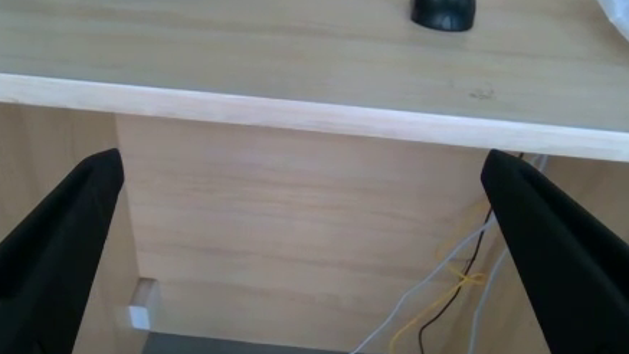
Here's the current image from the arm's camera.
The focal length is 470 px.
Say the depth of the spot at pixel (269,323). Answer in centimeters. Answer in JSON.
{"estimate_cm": 106.0}
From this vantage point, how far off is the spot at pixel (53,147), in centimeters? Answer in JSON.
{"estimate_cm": 54.4}
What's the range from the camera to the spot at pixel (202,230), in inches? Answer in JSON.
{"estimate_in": 35.1}
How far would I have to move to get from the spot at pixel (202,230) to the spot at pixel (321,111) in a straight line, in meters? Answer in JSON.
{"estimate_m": 0.720}
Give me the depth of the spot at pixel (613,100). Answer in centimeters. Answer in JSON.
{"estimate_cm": 27.4}
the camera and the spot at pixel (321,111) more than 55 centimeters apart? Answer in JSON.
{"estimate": false}
